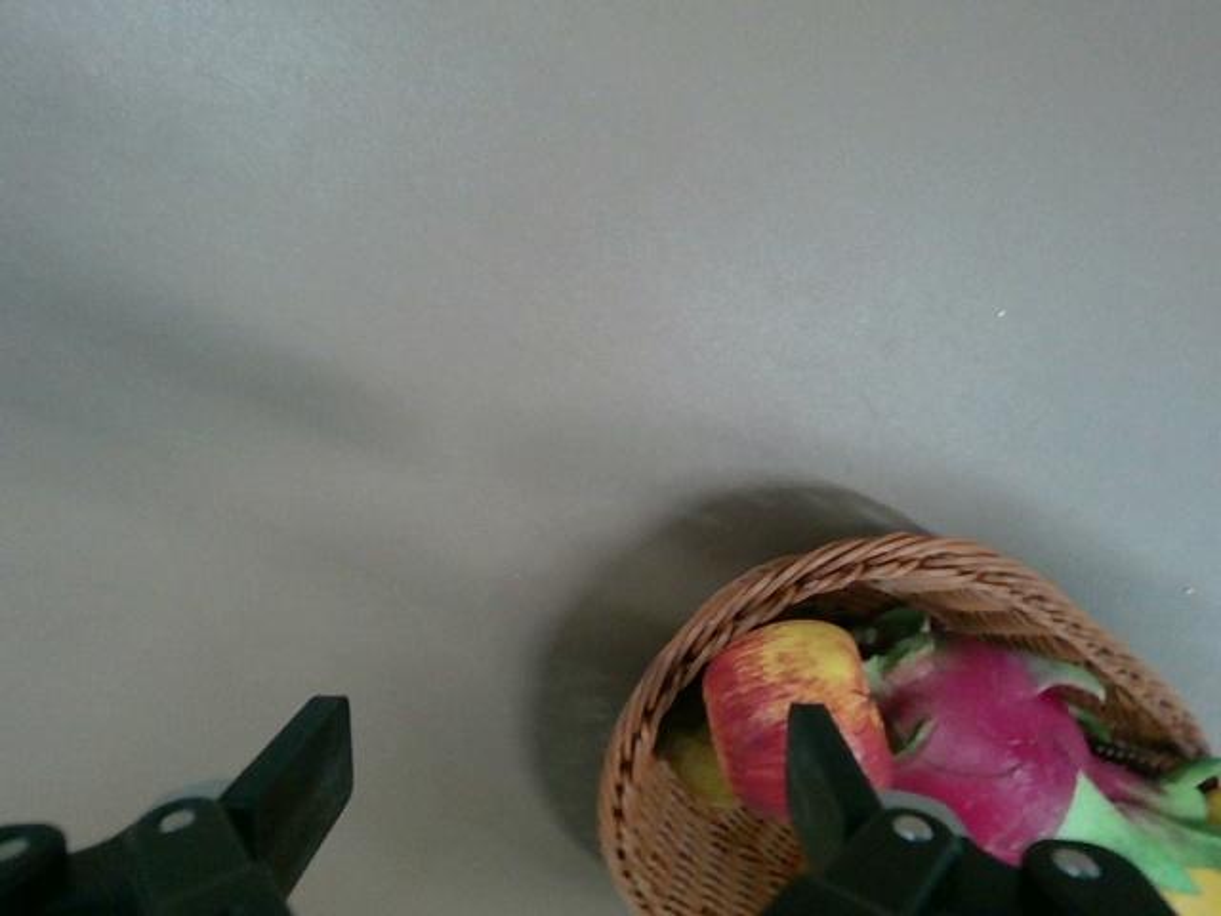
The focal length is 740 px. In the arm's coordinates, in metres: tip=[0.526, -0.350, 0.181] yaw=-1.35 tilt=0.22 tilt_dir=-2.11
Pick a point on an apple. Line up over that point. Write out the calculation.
Apple: pixel (786, 663)
Going straight down, the gripper lands at: (529, 507)
Error right in the picture ~ 0.086 m
Error up in the picture ~ -0.034 m
Picture right, in the arm's axes = (cos(yaw), sin(yaw)) = (cos(-1.35), sin(-1.35)) = (0.219, -0.976)
Picture up, in the arm's axes = (-sin(yaw), cos(yaw)) = (0.976, 0.219)
Move = error right * picture right + error up * picture up = 0.086 * (0.219, -0.976) + (-0.034) * (0.976, 0.219) = (-0.014, -0.091) m
New position = tip + move = (0.526, -0.350) + (-0.014, -0.091) = (0.512, -0.441) m
Length of the move = sqrt((-0.014)**2 + (-0.091)**2) = 0.092 m
Already lined up (within 0.02 m)? 0.092 >= 0.02, so no
